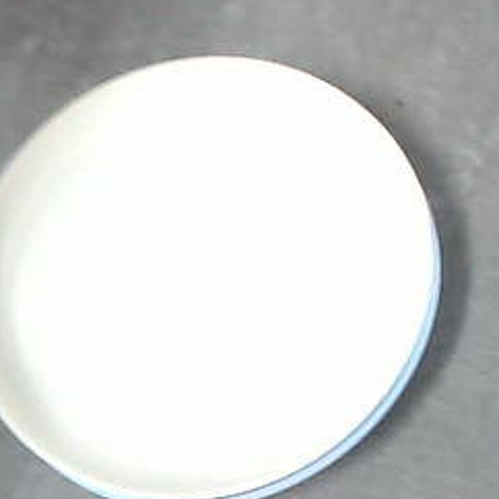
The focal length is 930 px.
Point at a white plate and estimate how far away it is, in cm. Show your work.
Pixel: (201, 287)
Opposite edges: (33, 449), (369, 114)
Apparent size = sqrt((369 - 33)**2 + (449 - 114)**2) = 474 px
Actual size ~ 20.4 cm
Depth = focal length * actual size / apparent size = 930 * 20.4 / 474 = 40.0 cm
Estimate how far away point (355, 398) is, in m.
0.372
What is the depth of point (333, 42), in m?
0.458
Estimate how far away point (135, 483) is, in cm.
38.7
